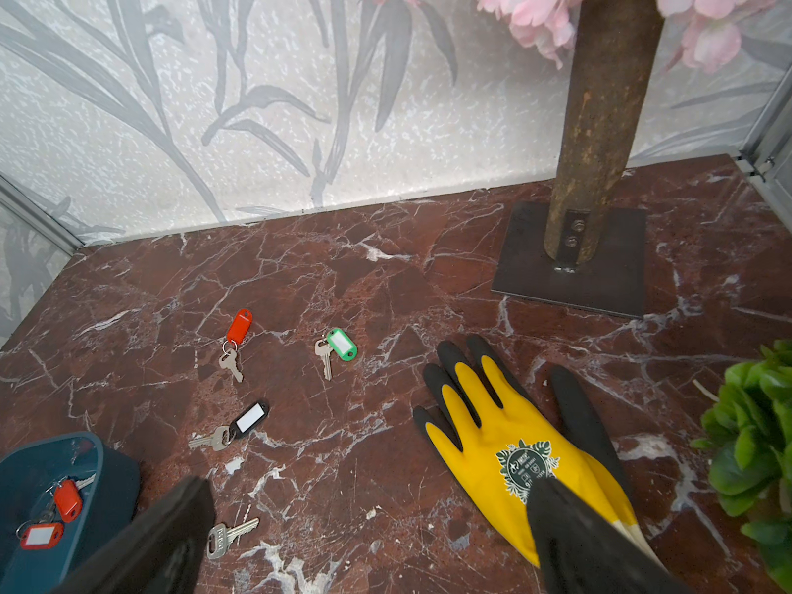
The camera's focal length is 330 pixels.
The forward distance from the fingertips along the gripper's pointing direction to the silver key @ (222, 535) is 5.0 inches.
The lateral move that lines the hand up with the green-tagged key @ (337, 339) is 1.6 inches to the left.
The left/right gap between the gripper fingers and the yellow glove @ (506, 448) measures 4.4 inches to the right.
Measured sideways from the fingers, the position of the red-tagged key @ (238, 328) is 6.9 inches to the left.
The silver key @ (222, 535) is positioned to the gripper's left.
